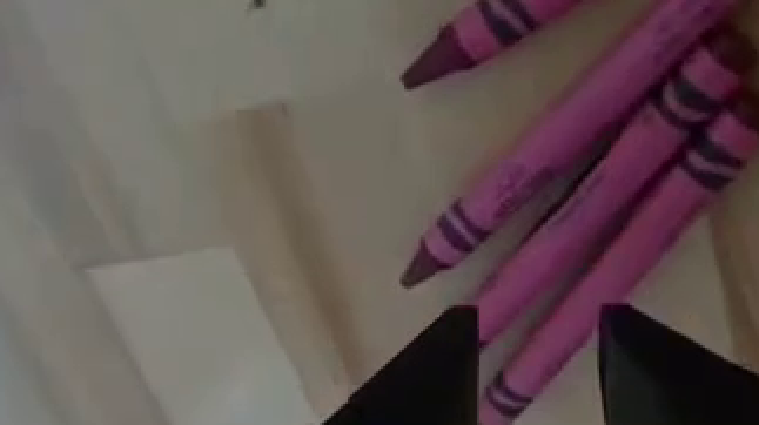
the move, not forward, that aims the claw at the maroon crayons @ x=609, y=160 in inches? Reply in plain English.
The in-plane displacement between the gripper axis and the maroon crayons @ x=609, y=160 amounts to 0.4 inches right and 0.9 inches up.

